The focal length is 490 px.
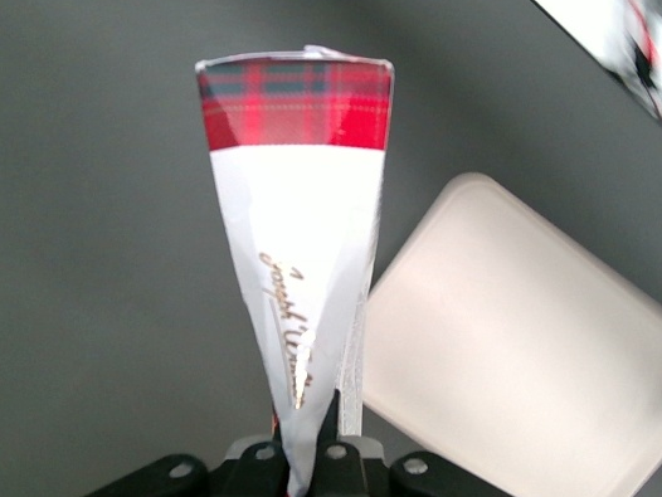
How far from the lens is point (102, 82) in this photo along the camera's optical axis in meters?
0.490

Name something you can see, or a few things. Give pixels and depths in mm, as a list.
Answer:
- tray [529, 349]: 518 mm
- red cookie box [300, 262]: 109 mm

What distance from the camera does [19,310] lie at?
51.5 cm

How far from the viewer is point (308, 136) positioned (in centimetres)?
10.8

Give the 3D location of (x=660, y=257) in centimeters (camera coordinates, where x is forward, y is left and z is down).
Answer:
(50.9, -35.2, 1.0)

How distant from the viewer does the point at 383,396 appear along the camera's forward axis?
0.521m

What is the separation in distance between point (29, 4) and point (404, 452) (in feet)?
1.951

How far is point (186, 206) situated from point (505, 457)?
1.437 ft

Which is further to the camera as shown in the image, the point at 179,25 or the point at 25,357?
the point at 25,357

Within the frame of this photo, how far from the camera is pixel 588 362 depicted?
0.520 meters

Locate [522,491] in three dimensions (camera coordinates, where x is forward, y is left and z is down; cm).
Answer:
(53.5, -21.6, 27.3)

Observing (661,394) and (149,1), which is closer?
(149,1)

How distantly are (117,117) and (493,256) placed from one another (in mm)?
409

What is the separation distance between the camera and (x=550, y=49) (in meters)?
0.487

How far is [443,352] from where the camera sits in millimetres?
517

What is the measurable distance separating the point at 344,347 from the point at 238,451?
0.040 meters

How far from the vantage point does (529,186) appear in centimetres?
50.0

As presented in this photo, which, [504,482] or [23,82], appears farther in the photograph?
[504,482]
